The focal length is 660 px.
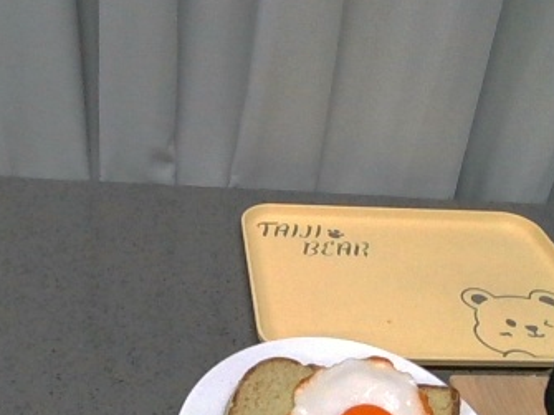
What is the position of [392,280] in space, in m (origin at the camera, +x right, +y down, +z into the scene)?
(0.106, 0.069, 0.626)

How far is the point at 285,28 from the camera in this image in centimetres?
65.6

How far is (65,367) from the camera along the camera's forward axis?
18.48 inches

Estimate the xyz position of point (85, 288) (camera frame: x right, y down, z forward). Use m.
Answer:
(-0.167, 0.071, 0.558)

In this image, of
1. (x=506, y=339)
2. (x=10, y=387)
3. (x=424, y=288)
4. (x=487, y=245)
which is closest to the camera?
(x=10, y=387)

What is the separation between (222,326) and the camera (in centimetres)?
53.8

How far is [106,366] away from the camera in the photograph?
0.48 metres

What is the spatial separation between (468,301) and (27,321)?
38.6 centimetres

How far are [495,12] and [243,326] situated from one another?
39.3 cm

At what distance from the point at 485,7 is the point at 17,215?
0.50 meters

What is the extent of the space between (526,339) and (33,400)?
1.316ft

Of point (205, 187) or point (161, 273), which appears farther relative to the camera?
point (205, 187)

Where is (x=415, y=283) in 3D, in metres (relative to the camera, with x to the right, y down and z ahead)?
(0.128, 0.072, 0.628)

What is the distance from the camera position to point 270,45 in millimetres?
665

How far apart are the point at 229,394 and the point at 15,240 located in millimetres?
300

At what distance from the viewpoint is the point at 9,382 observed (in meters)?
0.45

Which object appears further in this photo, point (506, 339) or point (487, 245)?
point (487, 245)

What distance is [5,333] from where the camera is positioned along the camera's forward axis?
495mm

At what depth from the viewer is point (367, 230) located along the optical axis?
69.8cm

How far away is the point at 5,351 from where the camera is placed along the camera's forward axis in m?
0.48

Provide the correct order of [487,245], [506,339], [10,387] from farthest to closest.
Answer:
[487,245] > [506,339] > [10,387]

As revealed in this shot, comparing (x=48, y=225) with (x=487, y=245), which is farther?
(x=487, y=245)

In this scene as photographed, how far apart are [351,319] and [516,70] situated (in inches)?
13.40
